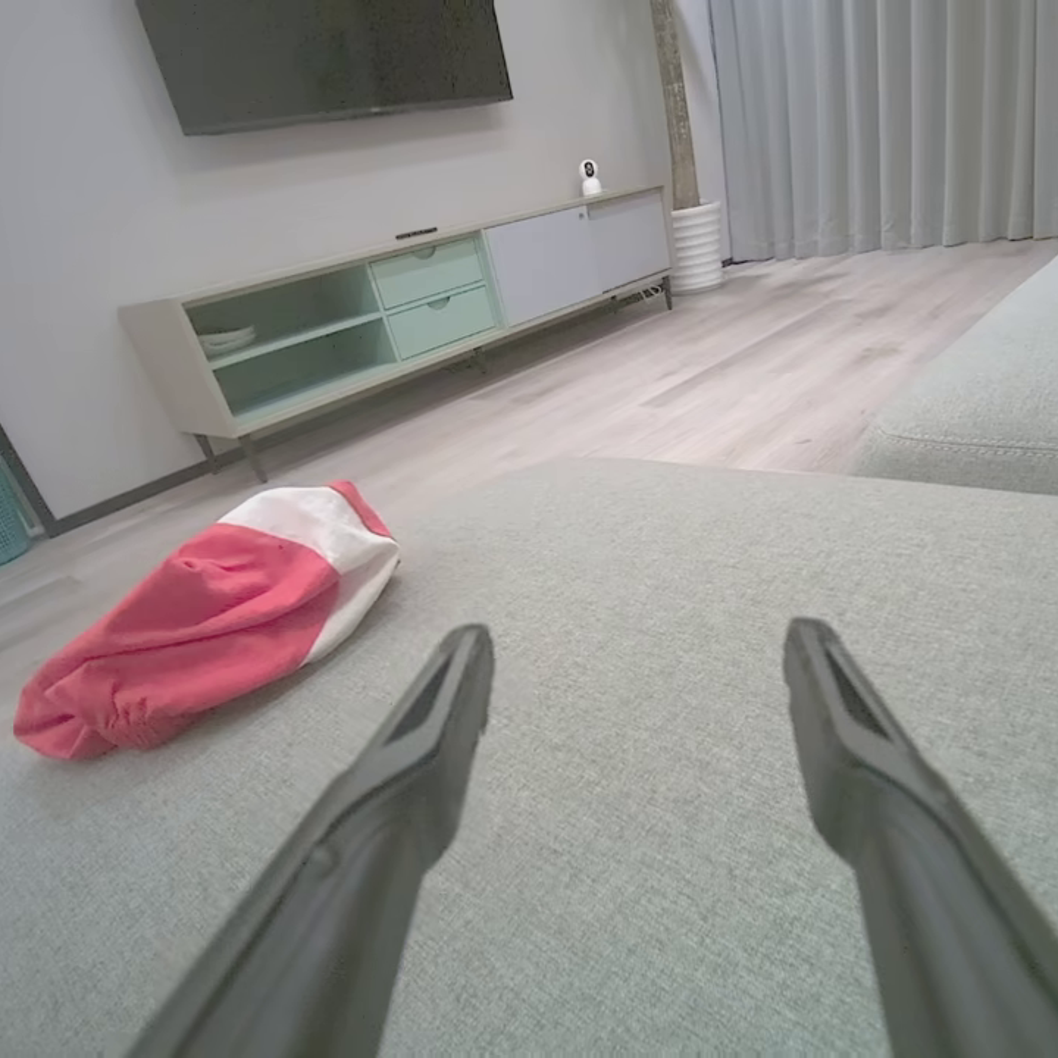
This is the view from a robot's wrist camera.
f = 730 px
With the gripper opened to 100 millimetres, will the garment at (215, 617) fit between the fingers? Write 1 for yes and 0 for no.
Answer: 1
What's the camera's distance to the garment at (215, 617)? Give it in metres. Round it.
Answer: 0.33 metres.
